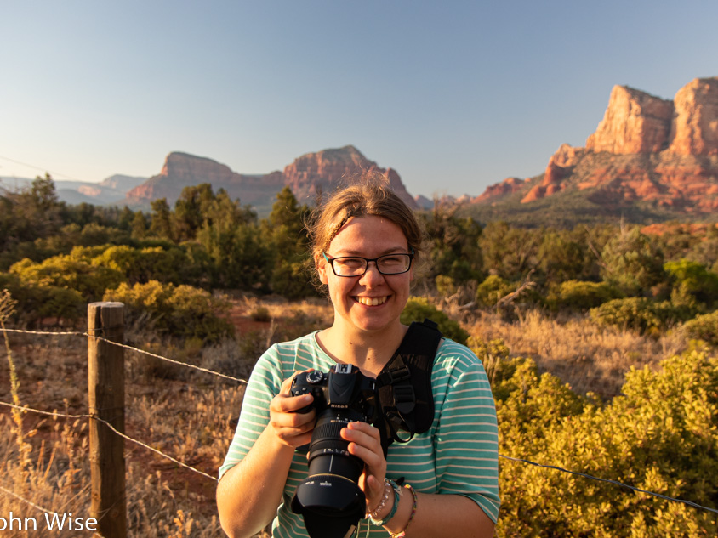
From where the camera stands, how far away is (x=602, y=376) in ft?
17.3

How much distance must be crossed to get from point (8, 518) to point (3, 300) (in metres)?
1.82

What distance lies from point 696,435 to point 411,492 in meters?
2.07

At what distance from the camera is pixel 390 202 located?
133 cm

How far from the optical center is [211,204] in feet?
77.7

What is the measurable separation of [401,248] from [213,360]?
528 centimetres

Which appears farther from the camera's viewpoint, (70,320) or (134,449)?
(70,320)

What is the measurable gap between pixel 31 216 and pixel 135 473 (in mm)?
14432

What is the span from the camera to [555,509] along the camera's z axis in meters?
1.92

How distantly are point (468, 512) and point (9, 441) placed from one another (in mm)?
4144

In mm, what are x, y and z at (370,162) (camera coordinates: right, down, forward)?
(69, -639, 2333)

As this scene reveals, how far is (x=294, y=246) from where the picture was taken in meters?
16.4

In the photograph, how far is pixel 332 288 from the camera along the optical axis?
1321 millimetres

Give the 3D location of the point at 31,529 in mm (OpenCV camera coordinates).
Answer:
(-1816, 1445, 2177)

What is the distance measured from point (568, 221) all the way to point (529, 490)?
2576 inches

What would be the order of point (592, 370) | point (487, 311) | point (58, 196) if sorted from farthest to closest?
point (58, 196)
point (487, 311)
point (592, 370)

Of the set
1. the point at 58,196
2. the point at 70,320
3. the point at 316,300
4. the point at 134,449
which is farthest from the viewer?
the point at 58,196

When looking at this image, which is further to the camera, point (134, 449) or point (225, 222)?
point (225, 222)

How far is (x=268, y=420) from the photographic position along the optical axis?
1206 millimetres

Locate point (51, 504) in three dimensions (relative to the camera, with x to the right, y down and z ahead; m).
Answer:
(-1.84, 1.41, 2.34)

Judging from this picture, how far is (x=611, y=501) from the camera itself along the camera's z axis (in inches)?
76.1

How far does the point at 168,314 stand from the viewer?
734 cm

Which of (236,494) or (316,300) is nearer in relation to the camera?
(236,494)
